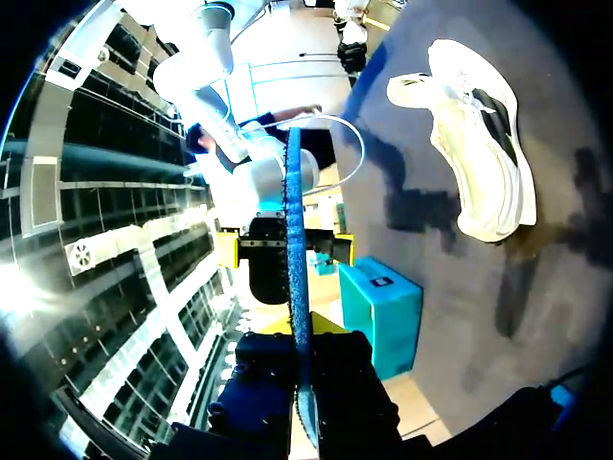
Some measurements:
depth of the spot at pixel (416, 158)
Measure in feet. 1.2
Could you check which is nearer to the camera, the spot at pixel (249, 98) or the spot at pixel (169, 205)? spot at pixel (249, 98)
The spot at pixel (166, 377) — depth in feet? 10.1
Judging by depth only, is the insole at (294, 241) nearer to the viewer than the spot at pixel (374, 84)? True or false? true
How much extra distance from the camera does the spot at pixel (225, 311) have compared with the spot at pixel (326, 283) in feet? 11.9
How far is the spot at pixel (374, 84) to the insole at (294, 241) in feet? 1.9
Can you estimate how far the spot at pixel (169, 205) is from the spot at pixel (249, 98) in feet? 15.7
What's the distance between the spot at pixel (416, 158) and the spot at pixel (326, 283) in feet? 7.8
